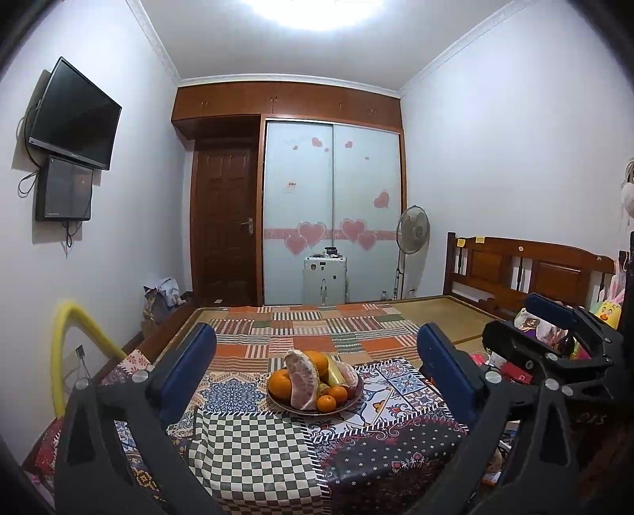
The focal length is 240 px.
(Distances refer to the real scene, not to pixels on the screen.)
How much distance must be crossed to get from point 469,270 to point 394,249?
103.1 cm

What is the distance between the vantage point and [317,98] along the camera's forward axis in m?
2.182

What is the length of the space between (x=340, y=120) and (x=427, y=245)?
154.0 centimetres

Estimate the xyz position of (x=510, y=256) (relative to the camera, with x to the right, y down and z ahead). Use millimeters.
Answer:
(1190, 7, 1152)

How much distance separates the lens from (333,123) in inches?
88.79

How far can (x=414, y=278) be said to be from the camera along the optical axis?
2301 millimetres

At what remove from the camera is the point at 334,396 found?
0.379m

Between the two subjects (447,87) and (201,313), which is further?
(447,87)

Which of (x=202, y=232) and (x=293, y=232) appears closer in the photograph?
(x=293, y=232)

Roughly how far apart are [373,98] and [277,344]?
2.641 metres

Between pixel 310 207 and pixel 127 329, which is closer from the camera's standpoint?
pixel 127 329

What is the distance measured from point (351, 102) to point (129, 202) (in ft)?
7.692

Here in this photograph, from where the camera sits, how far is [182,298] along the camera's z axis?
2.615 meters

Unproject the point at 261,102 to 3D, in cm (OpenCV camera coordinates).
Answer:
(-56.9, -155.5, 208.5)

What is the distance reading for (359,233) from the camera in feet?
7.961

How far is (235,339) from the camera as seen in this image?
104.8 centimetres

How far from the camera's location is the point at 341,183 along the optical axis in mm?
2356

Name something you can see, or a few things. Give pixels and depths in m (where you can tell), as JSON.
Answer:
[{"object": "patchwork tablecloth", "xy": [253, 448], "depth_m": 0.278}, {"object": "patchwork quilt", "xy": [317, 329], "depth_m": 1.211}, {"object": "yellow hose", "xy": [57, 356]}, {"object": "yellow fruit", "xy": [336, 374], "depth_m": 0.442}, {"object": "fan", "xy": [411, 233], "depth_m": 1.964}]
